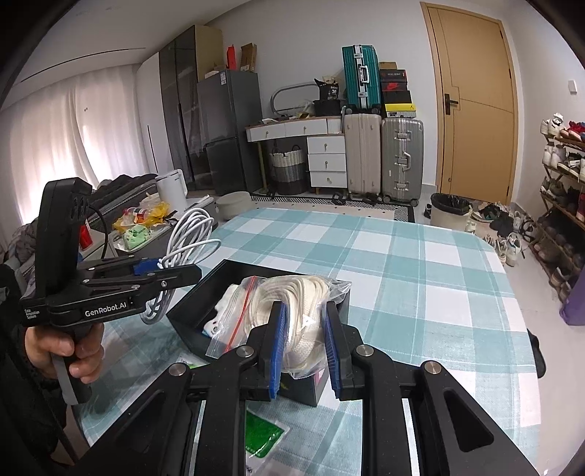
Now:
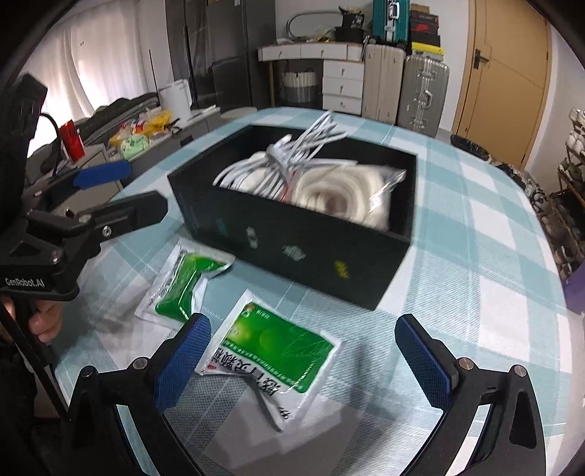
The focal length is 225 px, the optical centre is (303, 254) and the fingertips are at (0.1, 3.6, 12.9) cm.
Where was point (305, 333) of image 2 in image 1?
[264, 423]
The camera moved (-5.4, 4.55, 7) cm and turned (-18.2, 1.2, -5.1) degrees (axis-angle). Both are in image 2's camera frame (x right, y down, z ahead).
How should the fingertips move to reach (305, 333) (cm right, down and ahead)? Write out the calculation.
Match in image 1: (264, 423)
Lens distortion: too large to triangulate
Estimated depth ≈ 13.6 cm
Right of the camera ≈ 0.1 cm
Down from the camera ≈ 5.0 cm
Offset = (right, down, depth) − fingertips = (0.1, 5.0, 13.6) − (0.1, 3.6, 12.9) = (0.0, 1.4, 0.7) cm
Between the fingers? maybe
